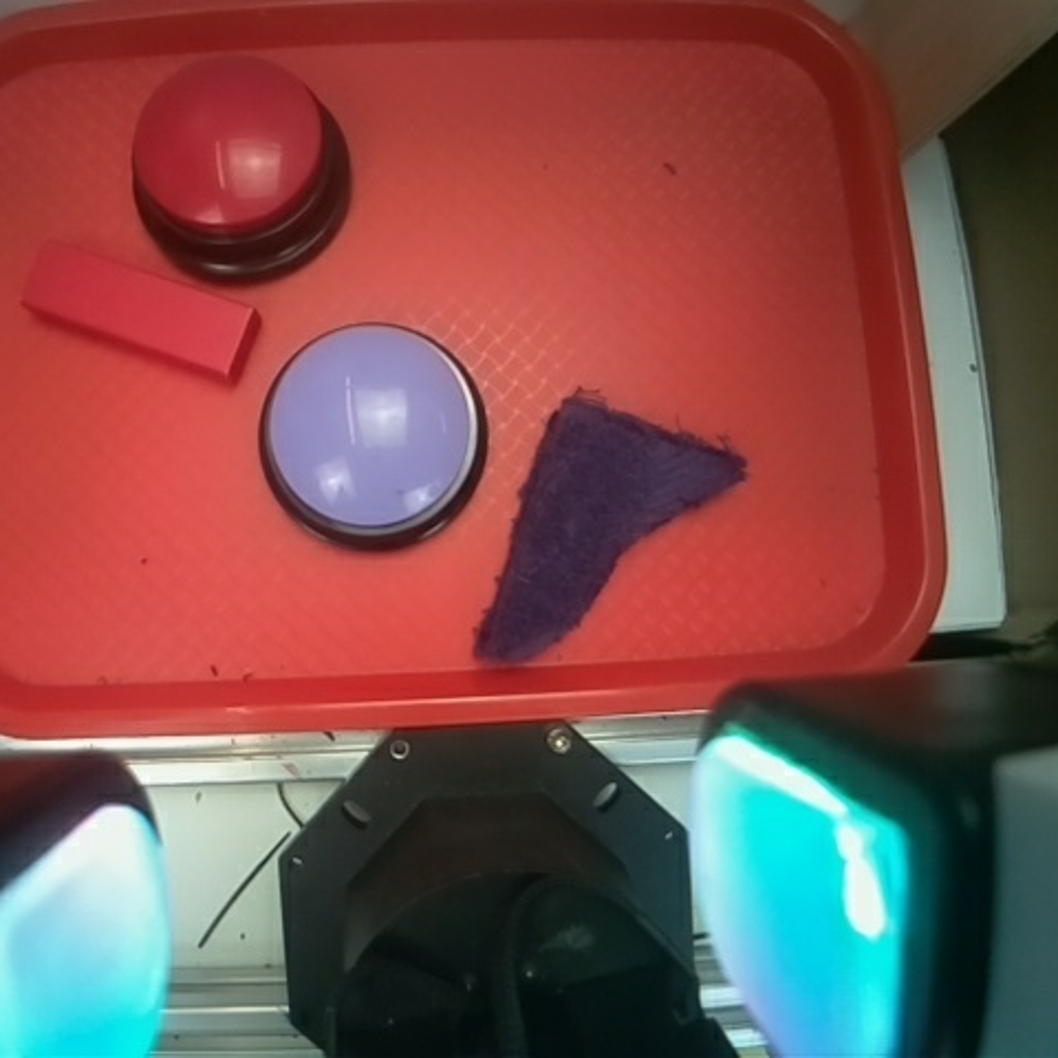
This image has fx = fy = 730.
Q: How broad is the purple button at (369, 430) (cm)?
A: approximately 7.7cm
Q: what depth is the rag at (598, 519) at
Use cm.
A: approximately 27.6cm
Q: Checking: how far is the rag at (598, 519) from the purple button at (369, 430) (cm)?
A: approximately 9.3cm
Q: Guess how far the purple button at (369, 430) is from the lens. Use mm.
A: approximately 254mm
